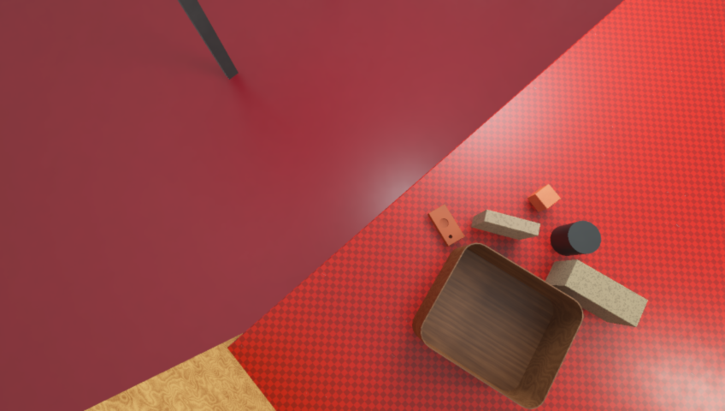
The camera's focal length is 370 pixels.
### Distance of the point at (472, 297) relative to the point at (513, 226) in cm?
14

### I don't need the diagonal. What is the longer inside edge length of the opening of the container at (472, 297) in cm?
20

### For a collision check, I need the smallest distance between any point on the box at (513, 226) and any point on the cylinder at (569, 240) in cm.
5

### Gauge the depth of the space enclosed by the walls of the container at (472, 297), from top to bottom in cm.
8

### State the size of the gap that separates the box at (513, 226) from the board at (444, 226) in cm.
2

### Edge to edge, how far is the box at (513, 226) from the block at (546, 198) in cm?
5

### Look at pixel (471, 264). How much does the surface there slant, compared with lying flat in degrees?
0

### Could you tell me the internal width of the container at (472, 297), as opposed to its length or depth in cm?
18

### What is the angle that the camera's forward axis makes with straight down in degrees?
11

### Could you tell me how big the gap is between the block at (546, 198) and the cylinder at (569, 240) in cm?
4

